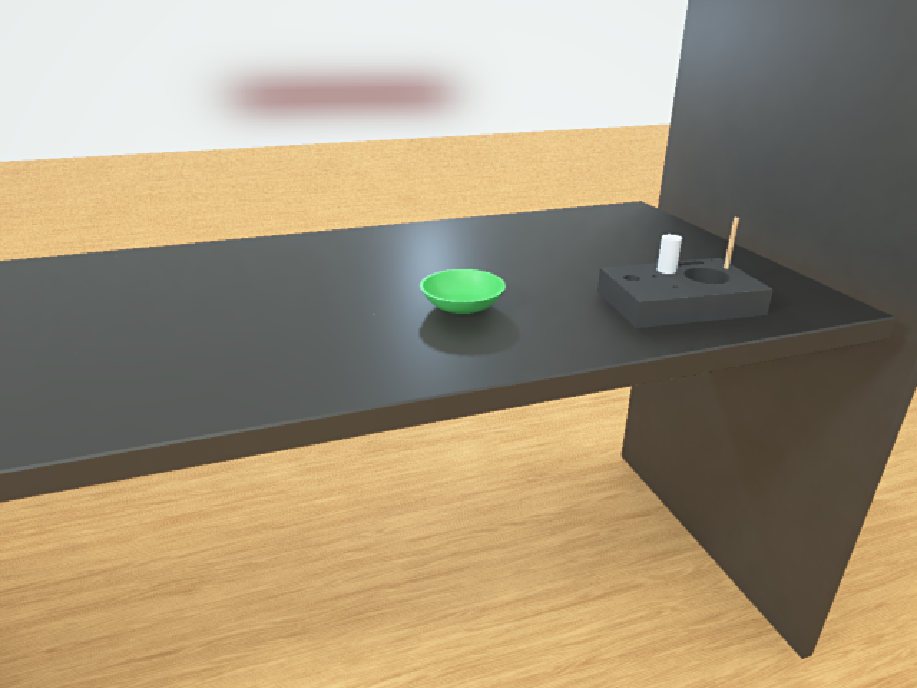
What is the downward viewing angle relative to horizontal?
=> 28°
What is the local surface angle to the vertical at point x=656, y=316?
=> 0°
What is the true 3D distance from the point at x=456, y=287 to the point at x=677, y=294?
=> 26 cm
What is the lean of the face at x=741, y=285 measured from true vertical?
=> 88°
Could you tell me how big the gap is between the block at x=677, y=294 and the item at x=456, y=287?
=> 12 cm
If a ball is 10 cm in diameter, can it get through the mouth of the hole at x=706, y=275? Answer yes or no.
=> no
